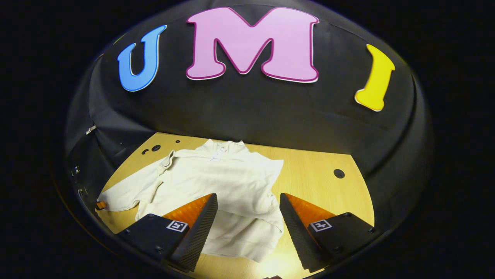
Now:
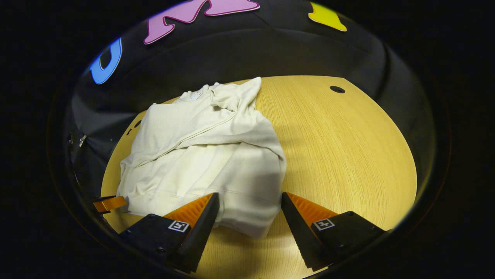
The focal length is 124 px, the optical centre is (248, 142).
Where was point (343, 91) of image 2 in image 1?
[343, 175]
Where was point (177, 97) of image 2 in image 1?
[201, 140]
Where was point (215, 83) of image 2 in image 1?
[241, 142]
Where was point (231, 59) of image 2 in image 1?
[263, 128]
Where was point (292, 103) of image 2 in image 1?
[298, 186]
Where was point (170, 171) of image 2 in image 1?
hidden
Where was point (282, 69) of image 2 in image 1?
[300, 144]
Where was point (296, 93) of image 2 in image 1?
[304, 174]
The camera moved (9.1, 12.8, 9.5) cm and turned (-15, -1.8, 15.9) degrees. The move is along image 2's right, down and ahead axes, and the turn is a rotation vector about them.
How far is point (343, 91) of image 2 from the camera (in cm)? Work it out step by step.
Same point in image 1: (343, 175)
Lens distortion: too large to triangulate
Depth by eye ≈ 30.0 cm
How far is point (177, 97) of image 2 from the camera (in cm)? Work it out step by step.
Same point in image 1: (201, 140)
Lens distortion: too large to triangulate
Depth by eye ≈ 47.2 cm
